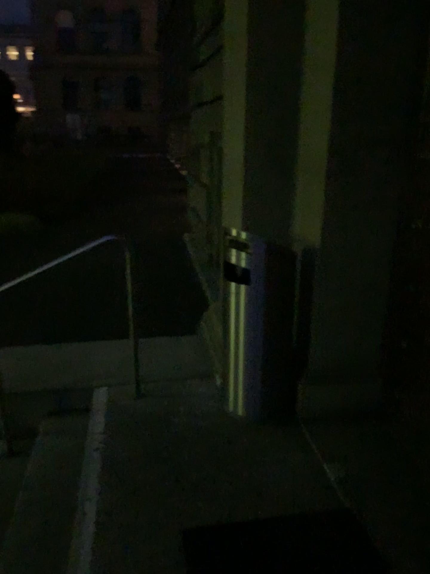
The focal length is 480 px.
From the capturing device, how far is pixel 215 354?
10.3ft

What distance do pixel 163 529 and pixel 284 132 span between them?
2033 millimetres

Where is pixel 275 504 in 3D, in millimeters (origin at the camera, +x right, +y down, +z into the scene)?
(257, 935, 2010)

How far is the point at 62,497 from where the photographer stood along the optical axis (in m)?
2.26

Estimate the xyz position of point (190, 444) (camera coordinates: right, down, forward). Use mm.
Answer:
(-118, 814, 2398)

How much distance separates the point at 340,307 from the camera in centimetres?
250

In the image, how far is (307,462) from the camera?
7.43 feet

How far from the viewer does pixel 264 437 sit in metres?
2.45

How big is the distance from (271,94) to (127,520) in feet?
7.08

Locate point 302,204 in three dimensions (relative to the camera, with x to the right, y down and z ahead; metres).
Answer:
(0.47, -0.41, 2.56)

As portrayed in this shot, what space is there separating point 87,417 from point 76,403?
0.50 feet

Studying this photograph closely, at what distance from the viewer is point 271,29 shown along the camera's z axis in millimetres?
2479

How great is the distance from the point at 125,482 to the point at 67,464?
19.7 inches

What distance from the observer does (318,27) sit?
217 centimetres

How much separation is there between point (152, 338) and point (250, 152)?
1.61m

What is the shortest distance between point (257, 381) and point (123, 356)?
1149 millimetres

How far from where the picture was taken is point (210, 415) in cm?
263

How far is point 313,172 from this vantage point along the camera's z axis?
2.36 metres
